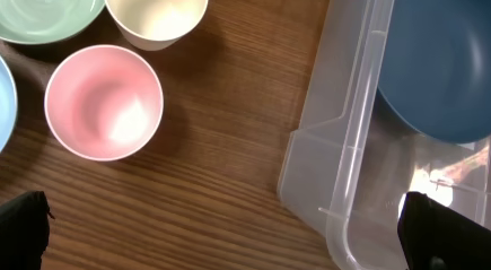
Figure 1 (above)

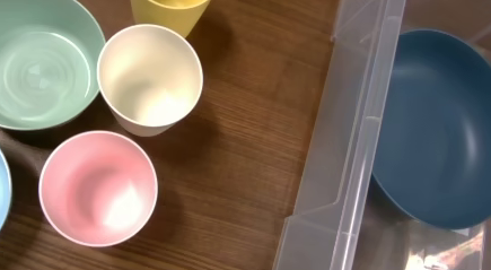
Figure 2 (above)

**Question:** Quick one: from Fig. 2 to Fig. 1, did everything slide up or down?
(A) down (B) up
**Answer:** (B) up

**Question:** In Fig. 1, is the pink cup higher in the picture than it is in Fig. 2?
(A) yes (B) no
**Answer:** (A) yes

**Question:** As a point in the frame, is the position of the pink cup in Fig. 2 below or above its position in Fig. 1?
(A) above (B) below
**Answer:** (B) below

